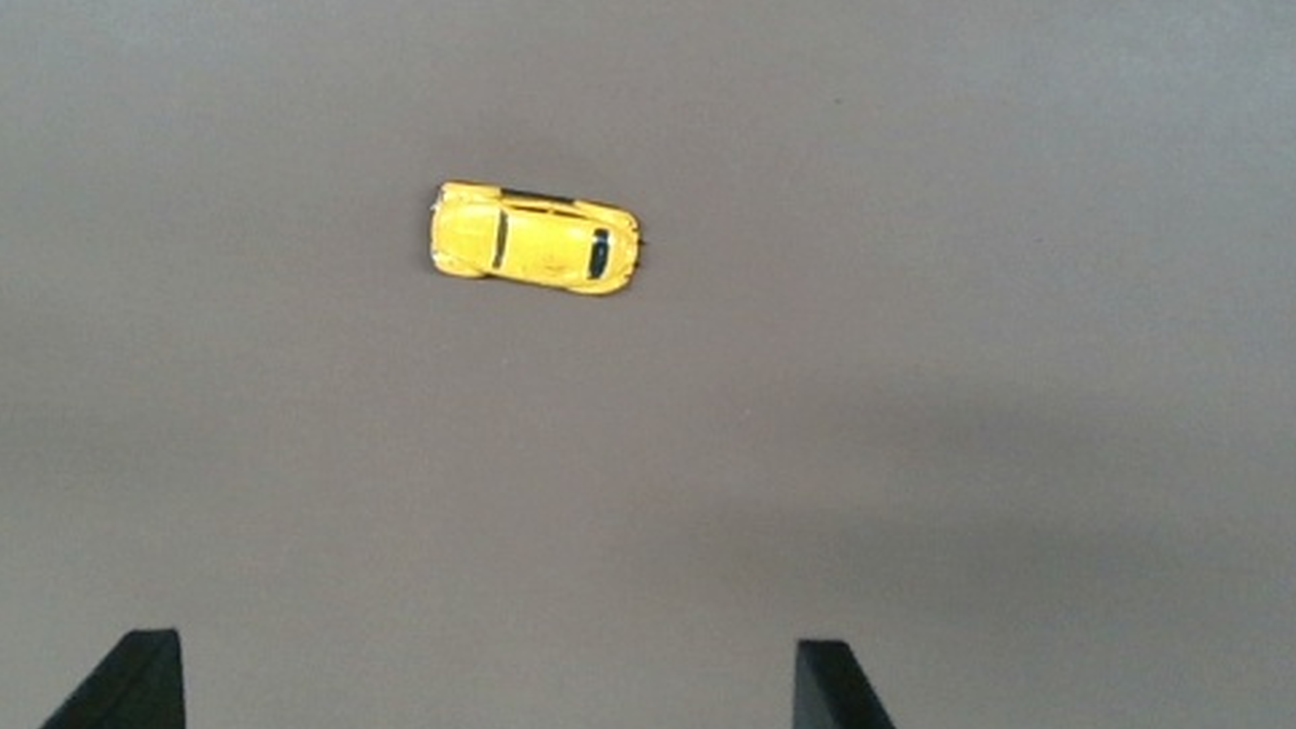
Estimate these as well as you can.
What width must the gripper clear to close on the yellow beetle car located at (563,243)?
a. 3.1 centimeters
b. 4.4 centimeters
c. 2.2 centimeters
b.
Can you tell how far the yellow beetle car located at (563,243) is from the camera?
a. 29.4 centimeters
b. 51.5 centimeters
b.
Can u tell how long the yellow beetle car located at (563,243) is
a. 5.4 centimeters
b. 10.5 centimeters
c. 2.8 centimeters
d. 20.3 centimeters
b.
